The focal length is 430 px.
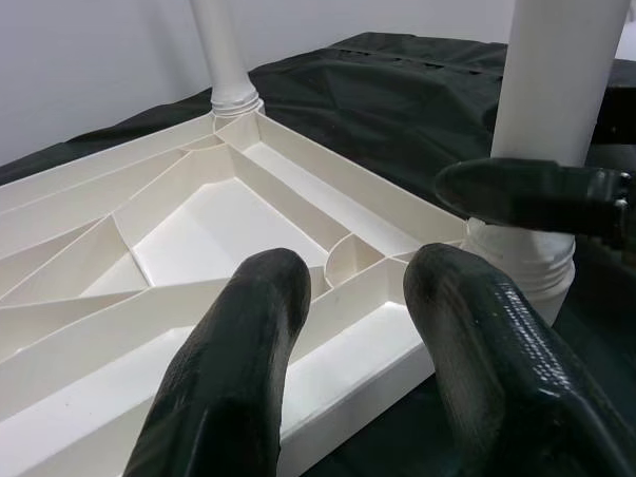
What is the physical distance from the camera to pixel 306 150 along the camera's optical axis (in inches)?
12.59

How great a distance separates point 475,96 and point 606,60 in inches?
11.22

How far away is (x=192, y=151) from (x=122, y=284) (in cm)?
12.8

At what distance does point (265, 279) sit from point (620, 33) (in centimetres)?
14.0

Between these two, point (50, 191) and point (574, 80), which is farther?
point (50, 191)

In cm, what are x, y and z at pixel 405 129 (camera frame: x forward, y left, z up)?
(37.4, -7.7, 9.5)

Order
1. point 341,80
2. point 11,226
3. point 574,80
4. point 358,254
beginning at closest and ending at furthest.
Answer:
point 574,80, point 358,254, point 11,226, point 341,80

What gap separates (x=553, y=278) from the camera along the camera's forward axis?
0.174 meters

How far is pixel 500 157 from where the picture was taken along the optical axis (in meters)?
0.166

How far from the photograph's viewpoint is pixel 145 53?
0.494m

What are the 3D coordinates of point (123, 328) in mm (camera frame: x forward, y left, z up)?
(208, 93, -44)

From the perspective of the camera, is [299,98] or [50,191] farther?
[299,98]

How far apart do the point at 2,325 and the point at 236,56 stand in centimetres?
26.3

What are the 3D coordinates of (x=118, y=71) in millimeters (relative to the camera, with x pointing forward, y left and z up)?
(484, 223, 188)

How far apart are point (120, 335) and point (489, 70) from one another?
1.452 feet

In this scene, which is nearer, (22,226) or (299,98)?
(22,226)

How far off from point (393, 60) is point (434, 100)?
0.145 m

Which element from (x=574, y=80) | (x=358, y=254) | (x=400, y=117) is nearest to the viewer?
(x=574, y=80)

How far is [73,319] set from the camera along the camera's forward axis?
0.721 ft

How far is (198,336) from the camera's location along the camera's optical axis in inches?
2.64

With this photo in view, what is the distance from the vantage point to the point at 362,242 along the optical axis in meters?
0.231

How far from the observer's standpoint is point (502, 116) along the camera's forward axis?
0.163m

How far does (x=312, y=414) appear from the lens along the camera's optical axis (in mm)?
157
